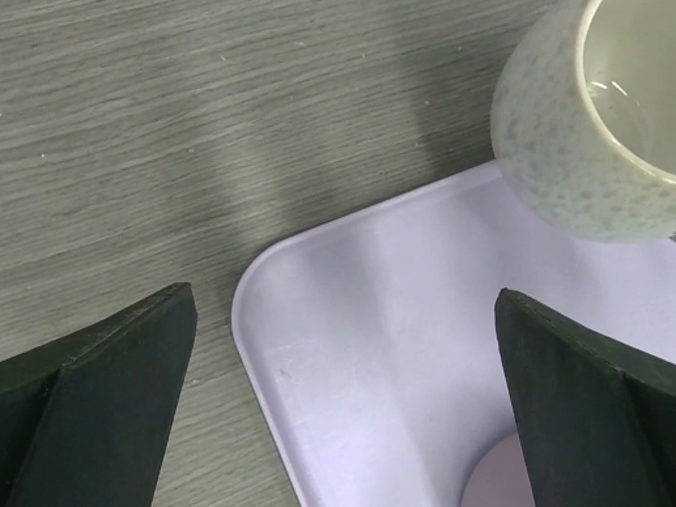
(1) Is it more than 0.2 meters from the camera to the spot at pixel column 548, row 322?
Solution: No.
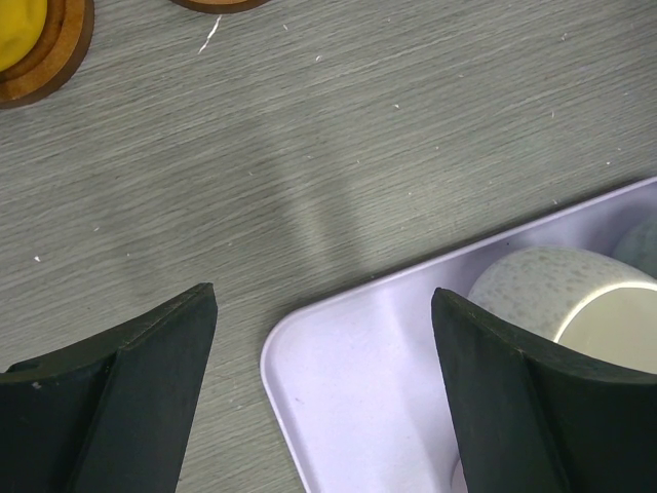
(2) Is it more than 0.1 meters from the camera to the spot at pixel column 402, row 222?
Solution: Yes.
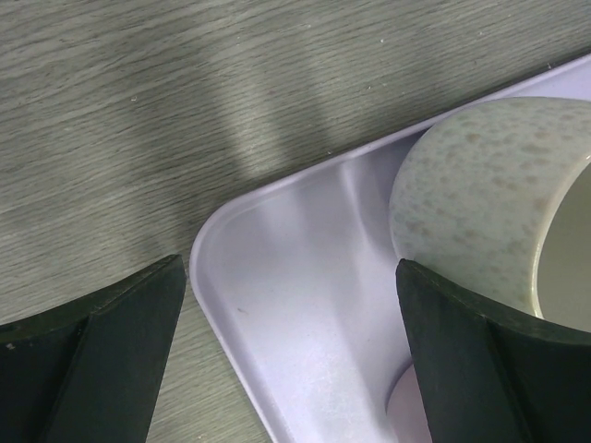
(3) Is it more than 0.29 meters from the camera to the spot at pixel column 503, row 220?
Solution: No.
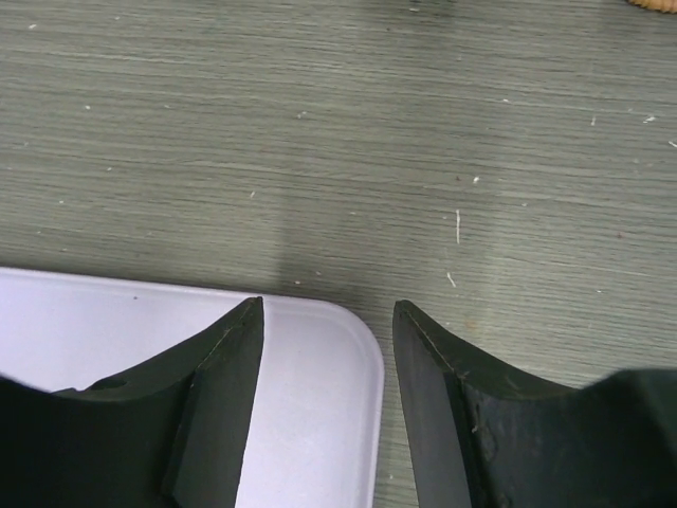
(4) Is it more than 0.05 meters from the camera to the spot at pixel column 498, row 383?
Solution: Yes.
